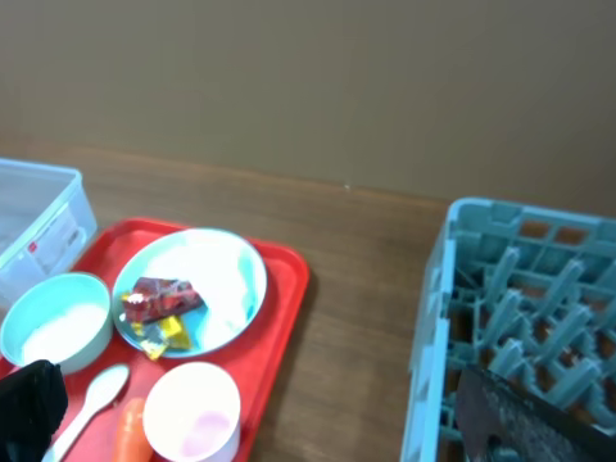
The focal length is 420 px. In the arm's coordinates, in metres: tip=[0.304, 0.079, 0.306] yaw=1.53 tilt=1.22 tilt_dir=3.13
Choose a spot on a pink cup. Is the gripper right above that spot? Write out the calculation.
Pink cup: at (193, 399)
Where the gripper would land: below the image
Gap right in the image ≈ -0.077 m
Gap up in the image ≈ 0.109 m
Image right, in the arm's axes = (cos(yaw), sin(yaw)) = (cos(1.53), sin(1.53)) = (0.041, 0.999)
Image up, in the arm's axes = (-sin(yaw), cos(yaw)) = (-0.999, 0.041)
Move = gap right * image right + gap up * image up = -0.077 * (0.041, 0.999) + 0.109 * (-0.999, 0.041) = (-0.112, -0.072) m
New position = tip + move = (0.304, 0.079) + (-0.112, -0.072) = (0.192, 0.007) m
Length of the move = sqrt((-0.112)^2 + (-0.072)^2) = 0.133 m
Lined up (within 0.02 m)? 0.133 >= 0.02, so no
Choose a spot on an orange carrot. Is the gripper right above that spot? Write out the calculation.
Orange carrot: at (134, 435)
Where the gripper would land: below the image
Gap right in the image ≈ -0.131 m
Gap up in the image ≈ 0.088 m
Image right, in the arm's axes = (cos(yaw), sin(yaw)) = (cos(1.53), sin(1.53)) = (0.041, 0.999)
Image up, in the arm's axes = (-sin(yaw), cos(yaw)) = (-0.999, 0.041)
Move = gap right * image right + gap up * image up = -0.131 * (0.041, 0.999) + 0.088 * (-0.999, 0.041) = (-0.093, -0.127) m
New position = tip + move = (0.304, 0.079) + (-0.093, -0.127) = (0.211, -0.048) m
Length of the move = sqrt((-0.093)^2 + (-0.127)^2) = 0.157 m
Lined up (within 0.02 m)? 0.157 >= 0.02, so no
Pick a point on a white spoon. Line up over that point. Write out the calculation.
White spoon: at (108, 383)
Where the gripper would land: below the image
Gap right in the image ≈ -0.180 m
Gap up in the image ≈ 0.150 m
Image right, in the arm's axes = (cos(yaw), sin(yaw)) = (cos(1.53), sin(1.53)) = (0.041, 0.999)
Image up, in the arm's axes = (-sin(yaw), cos(yaw)) = (-0.999, 0.041)
Move = gap right * image right + gap up * image up = -0.180 * (0.041, 0.999) + 0.150 * (-0.999, 0.041) = (-0.157, -0.174) m
New position = tip + move = (0.304, 0.079) + (-0.157, -0.174) = (0.147, -0.095) m
Length of the move = sqrt((-0.157)^2 + (-0.174)^2) = 0.234 m
Already lined up (within 0.02 m)? 0.234 >= 0.02, so no
